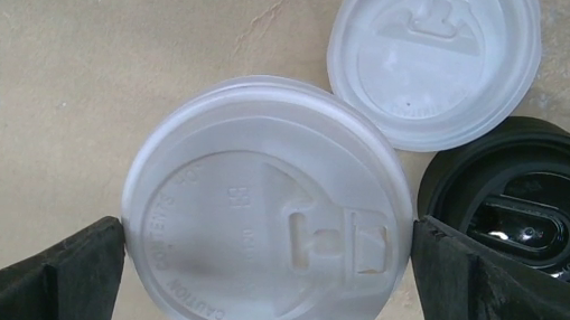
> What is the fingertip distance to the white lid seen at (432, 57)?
The white lid seen at (432, 57) is 12.9 cm away.
